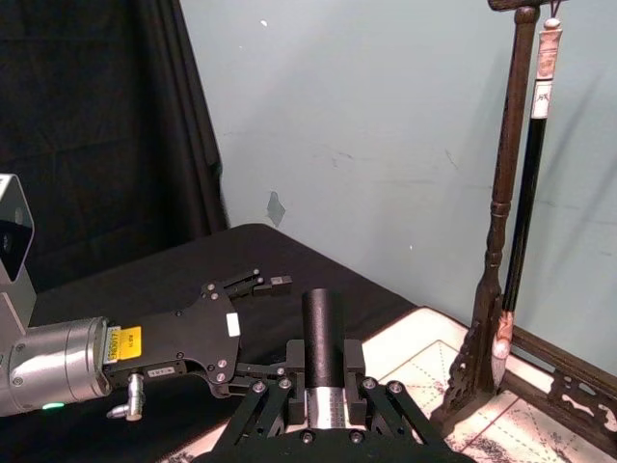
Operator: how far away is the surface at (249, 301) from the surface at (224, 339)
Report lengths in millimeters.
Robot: 274 millimeters
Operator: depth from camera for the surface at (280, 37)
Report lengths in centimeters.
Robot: 57.6 centimeters
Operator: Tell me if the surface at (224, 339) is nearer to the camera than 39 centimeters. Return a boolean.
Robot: True
